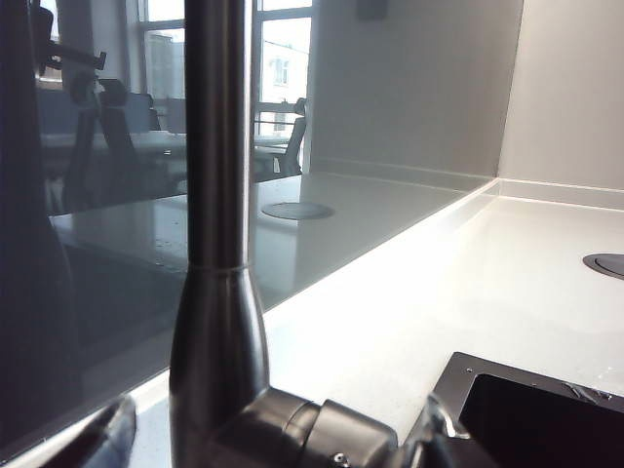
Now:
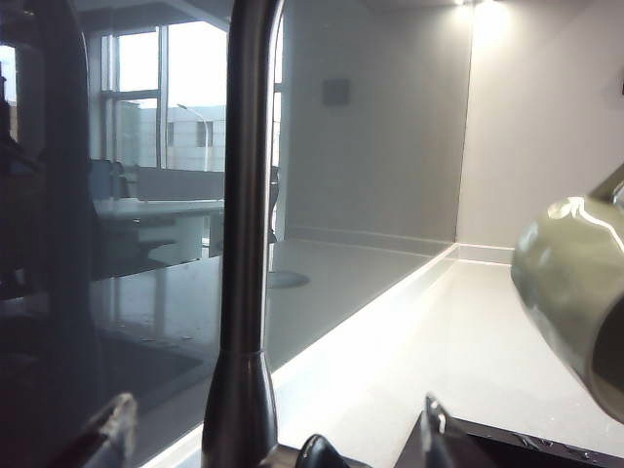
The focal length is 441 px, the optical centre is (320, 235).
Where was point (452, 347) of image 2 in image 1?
[491, 285]
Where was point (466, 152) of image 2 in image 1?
[516, 76]
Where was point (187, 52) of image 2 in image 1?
out of view
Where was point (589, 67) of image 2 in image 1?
out of view
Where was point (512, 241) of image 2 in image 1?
[561, 178]
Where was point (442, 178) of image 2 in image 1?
[487, 103]
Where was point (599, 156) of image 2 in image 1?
out of view
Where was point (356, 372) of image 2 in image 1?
[380, 308]
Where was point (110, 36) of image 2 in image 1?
out of view
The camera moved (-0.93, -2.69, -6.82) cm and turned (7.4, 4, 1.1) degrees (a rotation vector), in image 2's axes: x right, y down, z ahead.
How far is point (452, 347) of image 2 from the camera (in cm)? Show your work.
Same point in image 1: (491, 285)
Lens distortion: small
Without the rotation = (491, 285) rotated by (-7.4, -4, -1.1) degrees = (461, 339)
Shift in x = 461 - 452 = 9 px, too small to triangulate
Depth by eye ≈ 64.5 cm
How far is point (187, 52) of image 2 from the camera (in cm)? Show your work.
Same point in image 1: out of view, so can't triangulate
Depth by eye ≈ 28.5 cm
